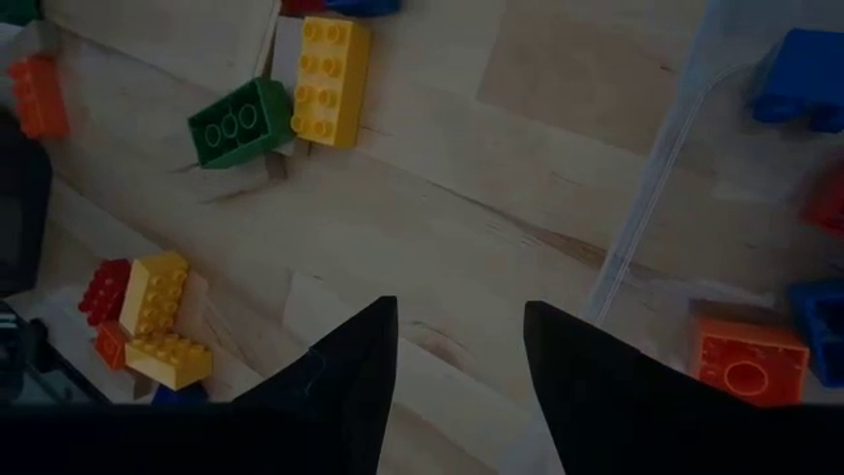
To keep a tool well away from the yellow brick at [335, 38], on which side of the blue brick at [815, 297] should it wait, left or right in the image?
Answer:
Right
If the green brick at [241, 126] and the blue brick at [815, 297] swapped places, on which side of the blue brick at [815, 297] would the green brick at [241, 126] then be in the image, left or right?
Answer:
Right
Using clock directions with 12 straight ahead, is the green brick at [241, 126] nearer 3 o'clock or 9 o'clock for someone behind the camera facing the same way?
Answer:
9 o'clock
